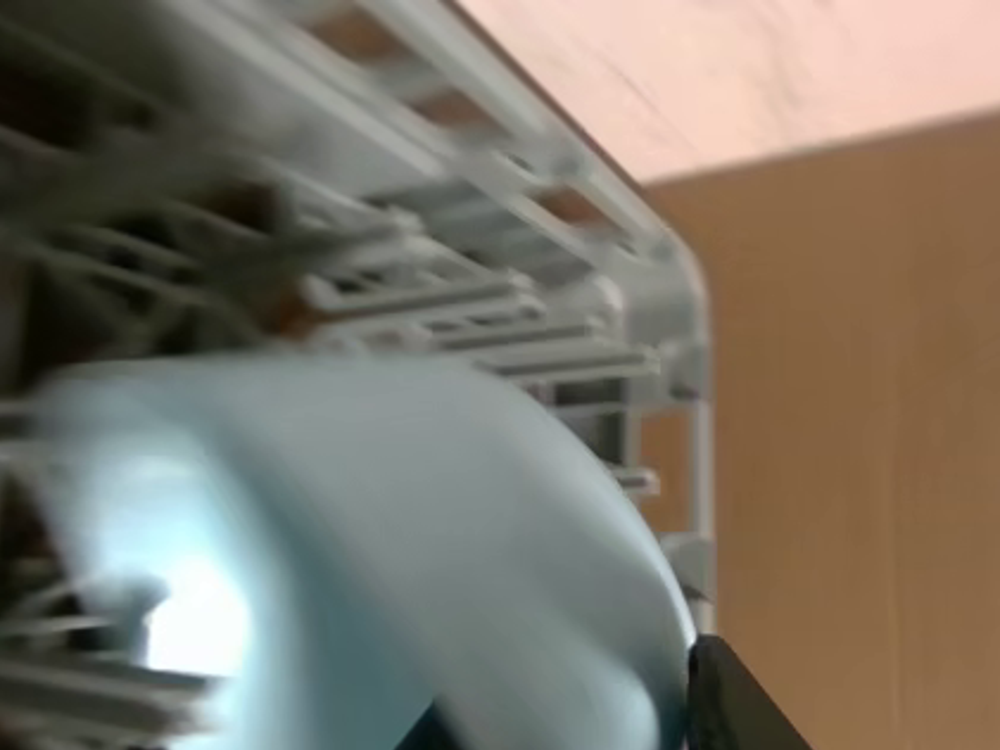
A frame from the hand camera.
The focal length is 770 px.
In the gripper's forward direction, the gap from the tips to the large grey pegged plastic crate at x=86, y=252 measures 0.123 m.
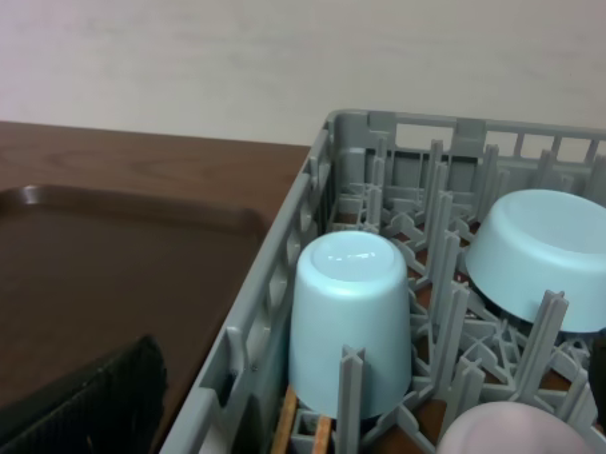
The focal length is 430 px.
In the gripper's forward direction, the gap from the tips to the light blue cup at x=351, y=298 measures 0.099 m.
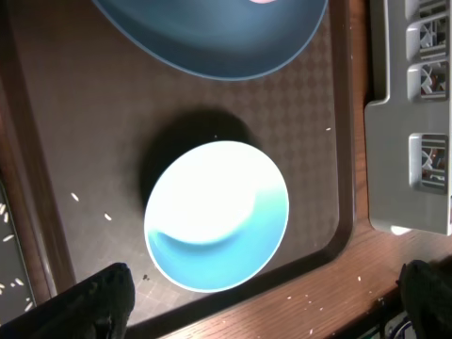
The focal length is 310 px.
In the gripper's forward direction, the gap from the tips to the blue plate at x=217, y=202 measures 0.170 m.
